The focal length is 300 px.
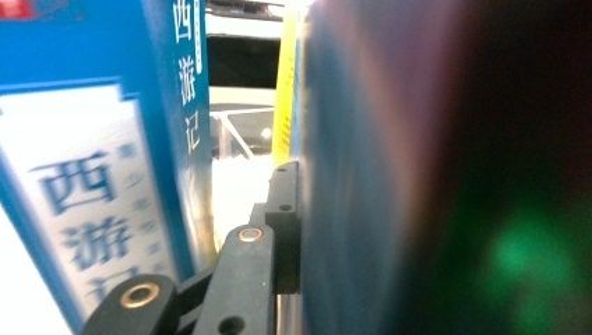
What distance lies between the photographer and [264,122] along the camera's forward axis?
0.253 m

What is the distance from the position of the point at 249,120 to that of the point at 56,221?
0.200 metres

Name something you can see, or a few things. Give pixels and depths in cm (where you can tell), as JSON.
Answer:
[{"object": "illustrated book", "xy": [434, 183]}, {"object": "blue book", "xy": [90, 173], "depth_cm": 5.4}]

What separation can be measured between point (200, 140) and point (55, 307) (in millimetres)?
148

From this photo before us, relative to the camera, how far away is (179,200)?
0.220ft

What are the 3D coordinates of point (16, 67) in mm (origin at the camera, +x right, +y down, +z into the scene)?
(-40, -14, 44)

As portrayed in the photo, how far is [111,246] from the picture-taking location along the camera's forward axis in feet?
0.205

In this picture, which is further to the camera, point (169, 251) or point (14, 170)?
point (169, 251)

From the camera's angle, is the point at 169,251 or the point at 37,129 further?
the point at 169,251

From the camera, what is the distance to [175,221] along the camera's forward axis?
68mm

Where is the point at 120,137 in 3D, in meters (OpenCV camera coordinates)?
(-0.032, -0.005, 0.055)

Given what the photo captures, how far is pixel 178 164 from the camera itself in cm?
6.5

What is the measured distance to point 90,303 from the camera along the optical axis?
63 mm

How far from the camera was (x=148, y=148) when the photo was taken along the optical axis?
0.191 feet

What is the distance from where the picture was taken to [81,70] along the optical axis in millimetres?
48

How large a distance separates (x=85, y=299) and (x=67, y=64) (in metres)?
0.049
